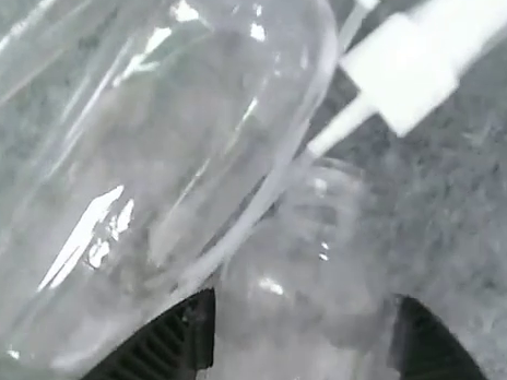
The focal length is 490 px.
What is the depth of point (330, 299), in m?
0.142
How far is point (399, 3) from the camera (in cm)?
12.2
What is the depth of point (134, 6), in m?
0.121
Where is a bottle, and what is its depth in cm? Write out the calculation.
Pixel: (199, 94)
Opposite edges: (67, 109), (239, 214)
Size in the image = √((239 − 67)² + (214 − 109)²) = 202 px
True size ≈ 5.3 cm
Distance = focal length × true size / size in the image = 490 × 5.3 / 202 = 12.9 cm
